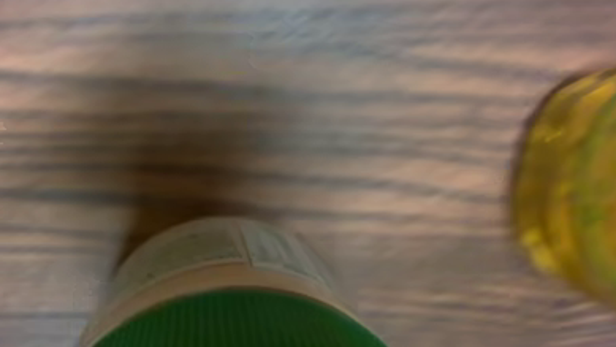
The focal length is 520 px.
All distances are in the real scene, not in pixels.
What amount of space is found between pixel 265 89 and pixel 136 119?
35 millimetres

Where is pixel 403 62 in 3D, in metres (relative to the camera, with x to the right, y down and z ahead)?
(0.025, -0.030, 0.143)

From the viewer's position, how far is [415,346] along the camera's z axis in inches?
6.13

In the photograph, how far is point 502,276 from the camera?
0.157 meters

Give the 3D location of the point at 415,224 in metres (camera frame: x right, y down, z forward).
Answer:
(0.030, 0.015, 0.150)

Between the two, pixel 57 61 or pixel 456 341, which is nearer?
pixel 57 61

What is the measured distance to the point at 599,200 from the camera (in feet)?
0.409

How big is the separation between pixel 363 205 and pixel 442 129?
30 mm

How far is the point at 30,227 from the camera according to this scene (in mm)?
131

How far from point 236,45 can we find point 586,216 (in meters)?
0.095

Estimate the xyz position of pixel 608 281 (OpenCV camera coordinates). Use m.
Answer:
(0.069, 0.025, 0.125)

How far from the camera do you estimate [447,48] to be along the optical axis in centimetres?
14.5

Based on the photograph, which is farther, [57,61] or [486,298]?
[486,298]

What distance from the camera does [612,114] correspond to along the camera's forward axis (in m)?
0.129

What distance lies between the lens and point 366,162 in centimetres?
14.5

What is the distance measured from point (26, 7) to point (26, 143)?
1.35 inches

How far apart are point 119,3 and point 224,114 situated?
38 millimetres

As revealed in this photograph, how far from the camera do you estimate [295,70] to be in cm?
13.8

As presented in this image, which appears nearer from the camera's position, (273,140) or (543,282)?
(273,140)

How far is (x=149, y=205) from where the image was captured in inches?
5.35

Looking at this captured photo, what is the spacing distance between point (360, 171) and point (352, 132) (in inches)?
0.44
